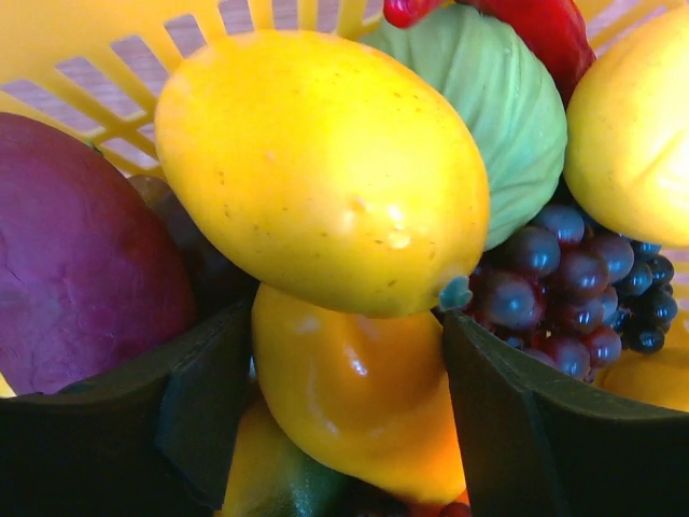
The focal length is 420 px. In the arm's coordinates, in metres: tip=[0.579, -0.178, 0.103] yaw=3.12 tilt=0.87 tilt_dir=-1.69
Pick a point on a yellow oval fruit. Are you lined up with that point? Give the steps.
Yellow oval fruit: at (324, 167)
Spot straight below the gripper: (349, 314)
Gap right in the image ≈ -0.012 m
Gap up in the image ≈ 0.039 m
Image right, in the arm's axes = (cos(yaw), sin(yaw)) = (cos(3.12), sin(3.12)) = (-1.000, 0.022)
Image up, in the arm's axes = (-sin(yaw), cos(yaw)) = (-0.022, -1.000)
Move = gap right * image right + gap up * image up = -0.012 * (-1.000, 0.022) + 0.039 * (-0.022, -1.000) = (0.011, -0.039) m
Target = tip + move = (0.579, -0.178) + (0.011, -0.039) = (0.590, -0.217) m
Distance to move = sqrt(0.011^2 + (-0.039)^2) = 0.041 m
Lined up (within 0.02 m)? 0.041 >= 0.02, so no
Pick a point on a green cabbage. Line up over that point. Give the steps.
Green cabbage: at (465, 53)
Spot straight below the gripper: (349, 314)
Gap right in the image ≈ 0.031 m
Gap up in the image ≈ 0.083 m
Image right, in the arm's axes = (cos(yaw), sin(yaw)) = (cos(3.12), sin(3.12)) = (-1.000, 0.022)
Image up, in the arm's axes = (-sin(yaw), cos(yaw)) = (-0.022, -1.000)
Move = gap right * image right + gap up * image up = 0.031 * (-1.000, 0.022) + 0.083 * (-0.022, -1.000) = (-0.033, -0.082) m
Target = tip + move = (0.579, -0.178) + (-0.033, -0.082) = (0.546, -0.260) m
Distance to move = sqrt((-0.033)^2 + (-0.082)^2) = 0.088 m
Lined up before moving (within 0.02 m)? 0.088 >= 0.02, so no
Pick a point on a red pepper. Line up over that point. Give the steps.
Red pepper: at (551, 26)
Spot straight below the gripper: (349, 314)
Gap right in the image ≈ 0.074 m
Gap up in the image ≈ 0.109 m
Image right, in the arm's axes = (cos(yaw), sin(yaw)) = (cos(3.12), sin(3.12)) = (-1.000, 0.022)
Image up, in the arm's axes = (-sin(yaw), cos(yaw)) = (-0.022, -1.000)
Move = gap right * image right + gap up * image up = 0.074 * (-1.000, 0.022) + 0.109 * (-0.022, -1.000) = (-0.076, -0.107) m
Target = tip + move = (0.579, -0.178) + (-0.076, -0.107) = (0.503, -0.285) m
Distance to move = sqrt((-0.076)^2 + (-0.107)^2) = 0.131 m
Lined up before moving (within 0.02 m)? 0.131 >= 0.02, so no
